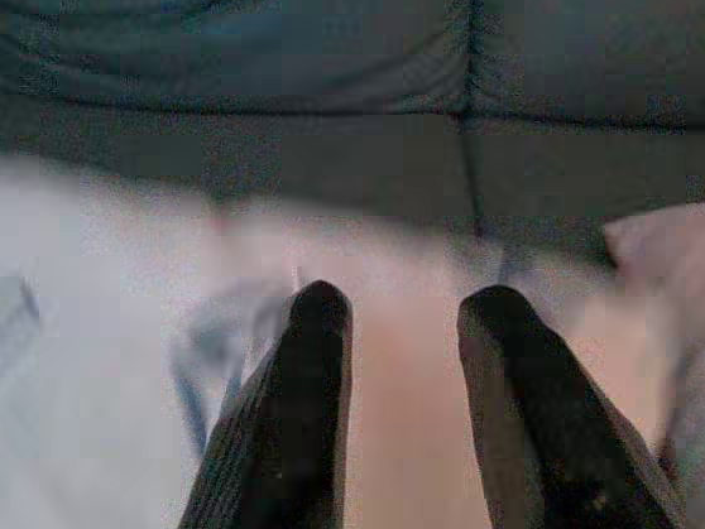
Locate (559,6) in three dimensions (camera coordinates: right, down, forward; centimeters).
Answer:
(17.1, -21.4, 41.7)

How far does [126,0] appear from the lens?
406 mm

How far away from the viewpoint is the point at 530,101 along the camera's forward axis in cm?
46.5

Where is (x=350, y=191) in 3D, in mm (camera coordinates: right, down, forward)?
(-1, -54, 375)

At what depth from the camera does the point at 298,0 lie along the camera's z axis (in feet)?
1.345

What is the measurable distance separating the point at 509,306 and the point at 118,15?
0.441m

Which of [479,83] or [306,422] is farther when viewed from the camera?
[479,83]

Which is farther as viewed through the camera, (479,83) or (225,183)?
(479,83)

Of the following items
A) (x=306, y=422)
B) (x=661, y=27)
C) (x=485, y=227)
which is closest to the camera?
(x=306, y=422)

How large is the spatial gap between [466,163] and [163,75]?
0.873 feet

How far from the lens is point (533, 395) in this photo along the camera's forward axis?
65 millimetres

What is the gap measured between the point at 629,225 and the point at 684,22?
215mm

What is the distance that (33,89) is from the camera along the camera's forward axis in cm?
44.7

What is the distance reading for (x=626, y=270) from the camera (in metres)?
0.307

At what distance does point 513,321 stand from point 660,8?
0.449 meters

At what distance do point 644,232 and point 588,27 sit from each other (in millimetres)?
214

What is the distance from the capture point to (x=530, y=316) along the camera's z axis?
8.4cm

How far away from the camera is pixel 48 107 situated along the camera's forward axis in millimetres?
437

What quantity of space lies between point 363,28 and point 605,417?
42.3 centimetres

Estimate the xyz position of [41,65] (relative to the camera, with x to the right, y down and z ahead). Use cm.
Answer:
(-26.5, -17.0, 43.6)

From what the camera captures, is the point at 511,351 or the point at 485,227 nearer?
the point at 511,351

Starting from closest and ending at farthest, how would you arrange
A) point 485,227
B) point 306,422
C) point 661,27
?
point 306,422 < point 485,227 < point 661,27

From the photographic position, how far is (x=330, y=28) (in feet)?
1.385
